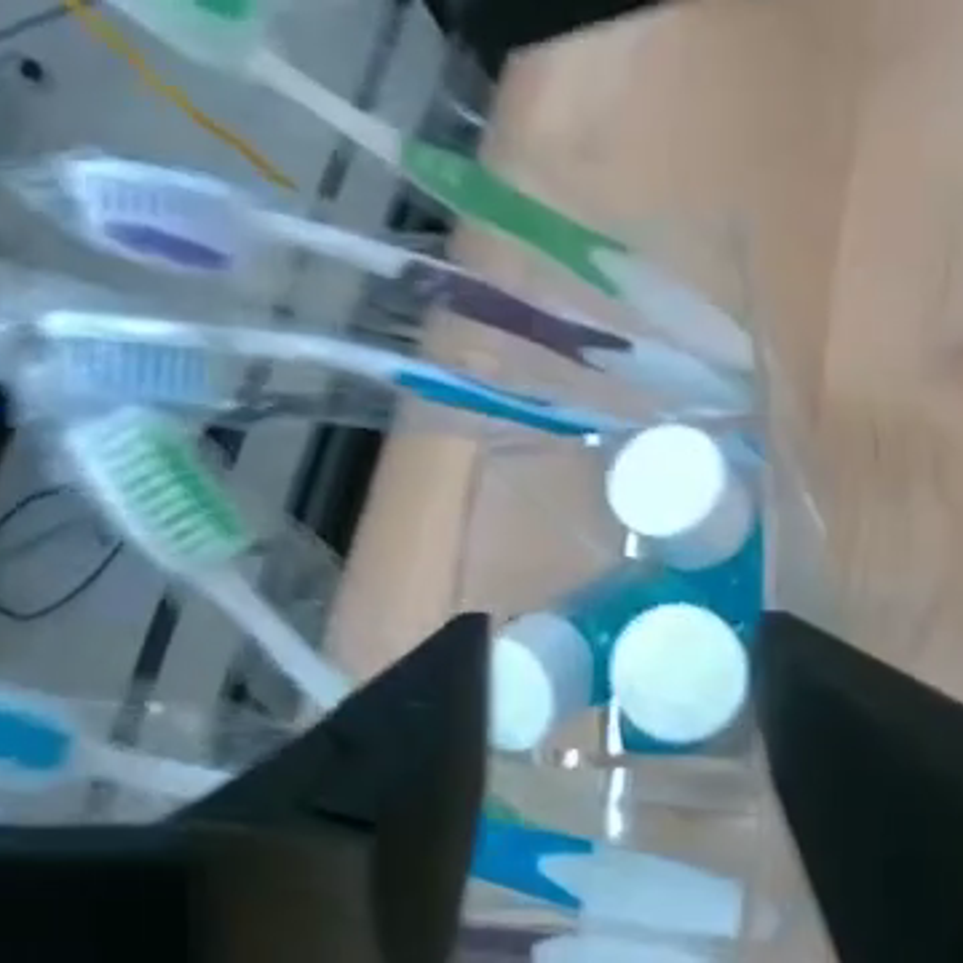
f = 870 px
Along the gripper's pointing direction, would the holder seen at 678,573 lie beyond a 100 millimetres advance?
[1] No [2] Yes

[1] No

Identify whether the holder seen at 678,573 is left or right of the gripper in the image.
[1] left [2] right

[2] right

